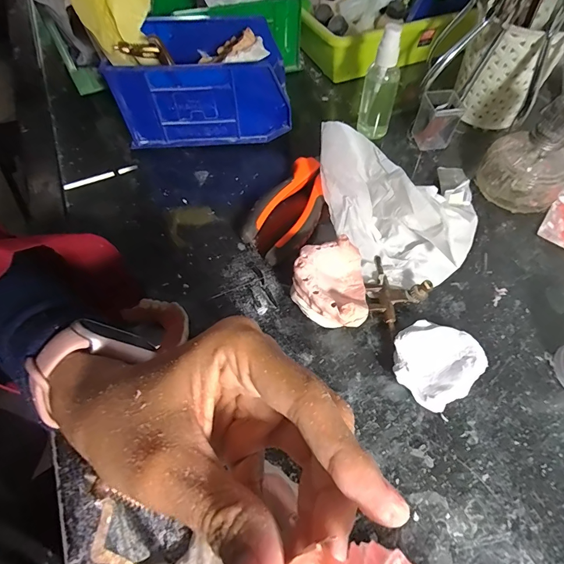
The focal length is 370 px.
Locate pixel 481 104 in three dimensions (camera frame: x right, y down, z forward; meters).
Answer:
(0.222, -0.198, 0.387)

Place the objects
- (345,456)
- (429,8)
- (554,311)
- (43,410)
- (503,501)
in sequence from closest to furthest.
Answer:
(345,456)
(43,410)
(503,501)
(554,311)
(429,8)

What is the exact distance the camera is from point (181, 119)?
1.219 ft

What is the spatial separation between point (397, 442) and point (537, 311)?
0.530 feet

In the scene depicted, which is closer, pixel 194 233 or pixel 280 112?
pixel 194 233

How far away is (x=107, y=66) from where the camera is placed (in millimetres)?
327

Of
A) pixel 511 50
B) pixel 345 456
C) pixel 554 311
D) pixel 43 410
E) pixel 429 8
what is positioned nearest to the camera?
pixel 345 456

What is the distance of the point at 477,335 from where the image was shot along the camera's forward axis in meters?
0.28

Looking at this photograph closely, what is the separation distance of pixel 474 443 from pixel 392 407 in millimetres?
57

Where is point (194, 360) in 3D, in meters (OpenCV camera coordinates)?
(-0.032, 0.029, 0.141)

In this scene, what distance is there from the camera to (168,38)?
0.38 metres

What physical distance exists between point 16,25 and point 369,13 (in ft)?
2.01

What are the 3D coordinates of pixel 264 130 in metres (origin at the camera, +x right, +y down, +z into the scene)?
(-0.018, -0.165, 0.391)

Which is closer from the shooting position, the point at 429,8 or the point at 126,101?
the point at 126,101

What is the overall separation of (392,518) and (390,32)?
0.36 m

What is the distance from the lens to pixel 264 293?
307 millimetres

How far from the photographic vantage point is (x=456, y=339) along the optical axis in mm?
263

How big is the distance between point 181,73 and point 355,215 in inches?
8.06

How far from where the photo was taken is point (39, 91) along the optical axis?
0.46m

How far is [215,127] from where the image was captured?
384mm

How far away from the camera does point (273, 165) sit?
38.1 centimetres

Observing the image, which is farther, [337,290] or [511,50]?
[511,50]

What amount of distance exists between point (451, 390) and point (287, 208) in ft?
0.69
